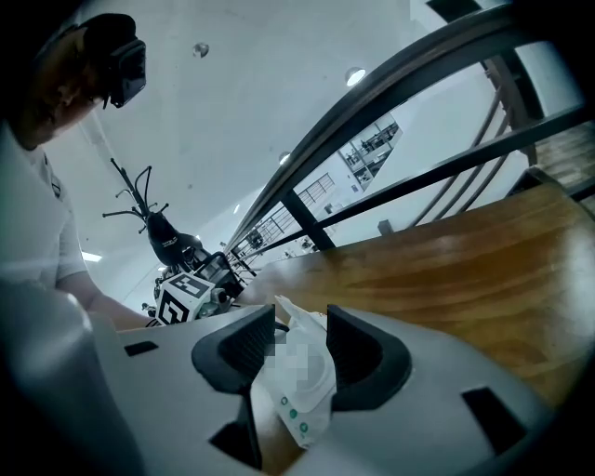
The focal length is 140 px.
From where this photo was taken, how far away is the spot at (232, 117)? Report lengths in centimeters. Roughly is fine.
260

From where this photo was taken, how far away is the spot at (390, 235)? Report lengths in centimeters. Roughly is fine.
27

From where this photo was taken, how far away is the spot at (178, 178)? Report lengths in centimeters. Roughly is fine.
289

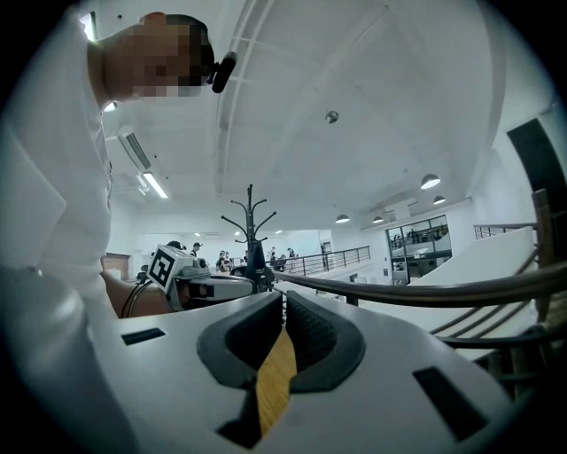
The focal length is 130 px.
From where this photo was taken, how far away is the spot at (384, 142)? Report lengths in centimeters. Roughly is fine.
259

From where this photo was taken, how far away is the spot at (201, 197)? Report lengths in centimeters. Roughly is fine.
402

From where this photo was taken, how far away is the spot at (208, 296)? Report lengths in centimeters. Roughly is fine.
19

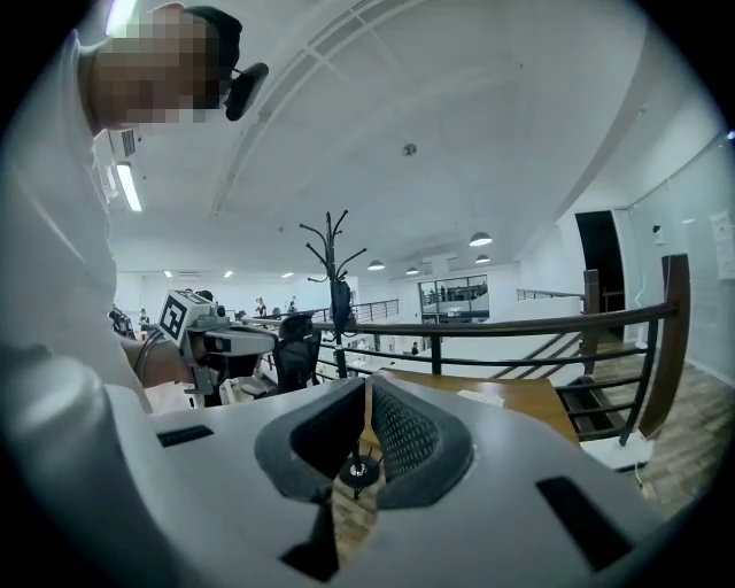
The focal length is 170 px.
From where this photo was taken, how far away is the spot at (236, 192)? Report lengths in centimeters. Roughly is fine.
263

From where this photo was taken, how far away is the spot at (257, 172)? Report lengths in centimeters. Roughly is fine.
235

From where this photo was taken, how far away is the spot at (227, 360)? Report lengths in centimeters. Roughly is fine.
22

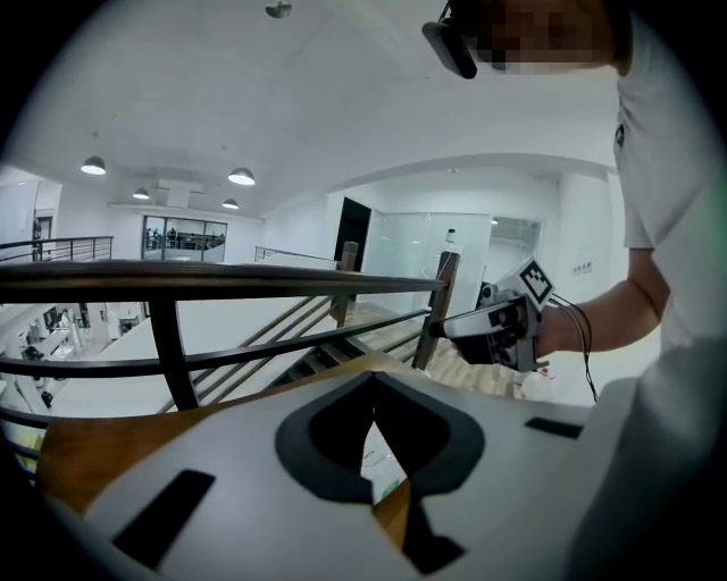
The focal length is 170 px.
From where this photo was taken, how far away is the spot at (524, 274)? Report lengths in centimeters. Roughly is fine.
19

From where this photo was taken, how far away is the spot at (322, 343)? Report lengths in centimeters. Roughly is fine.
56

From where this photo was taken, how far away is the spot at (372, 261)? Report lengths in centimeters. Roughly is fine.
427

